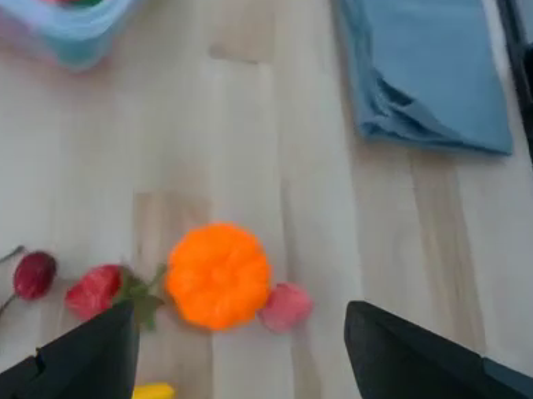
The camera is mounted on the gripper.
Suppose the orange pumpkin seen at (218, 276) and the strawberry seen at (97, 288) swapped spots. In the image, which side of the orange pumpkin seen at (218, 276) would the strawberry seen at (97, 288) then be on: right or left? Format: JSON
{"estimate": "right"}
Should I tell a person facing the camera to turn to their left from the orange pumpkin seen at (218, 276) to find the strawberry seen at (97, 288)? Format: JSON
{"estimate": "no"}
